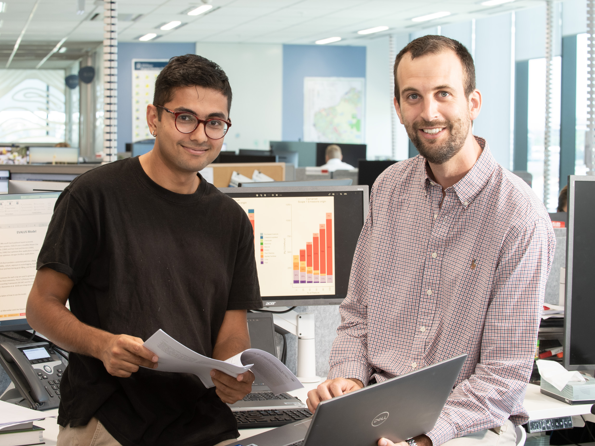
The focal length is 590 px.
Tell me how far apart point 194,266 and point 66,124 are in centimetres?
1404

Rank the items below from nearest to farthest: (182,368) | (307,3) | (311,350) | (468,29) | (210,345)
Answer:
(182,368) < (210,345) < (311,350) < (307,3) < (468,29)

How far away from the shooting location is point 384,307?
1354 mm

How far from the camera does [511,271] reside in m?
1.16

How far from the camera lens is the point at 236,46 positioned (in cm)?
1080

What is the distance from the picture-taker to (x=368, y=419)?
3.05 feet

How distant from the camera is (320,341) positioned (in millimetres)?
1880

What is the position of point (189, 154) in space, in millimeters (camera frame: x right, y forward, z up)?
(-220, 1204, 141)

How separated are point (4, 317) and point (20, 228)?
0.23m

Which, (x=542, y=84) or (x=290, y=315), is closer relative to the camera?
(x=290, y=315)

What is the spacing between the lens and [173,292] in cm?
119

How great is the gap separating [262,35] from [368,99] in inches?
102

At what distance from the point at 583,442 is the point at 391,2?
628 cm

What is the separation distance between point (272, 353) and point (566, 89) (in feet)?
24.1

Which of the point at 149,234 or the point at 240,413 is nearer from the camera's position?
the point at 149,234

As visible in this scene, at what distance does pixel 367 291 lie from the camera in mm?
1413

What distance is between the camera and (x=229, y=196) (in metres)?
1.60

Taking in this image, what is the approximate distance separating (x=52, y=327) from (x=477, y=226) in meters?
0.86

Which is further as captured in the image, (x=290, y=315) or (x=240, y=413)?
(x=290, y=315)

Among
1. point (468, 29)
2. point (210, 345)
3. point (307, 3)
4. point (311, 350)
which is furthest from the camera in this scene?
point (468, 29)

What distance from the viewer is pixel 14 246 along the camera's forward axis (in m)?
1.49

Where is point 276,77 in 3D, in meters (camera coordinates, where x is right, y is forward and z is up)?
(-0.40, 11.02, 2.73)

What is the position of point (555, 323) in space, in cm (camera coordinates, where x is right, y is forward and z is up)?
(79, 181, -31)
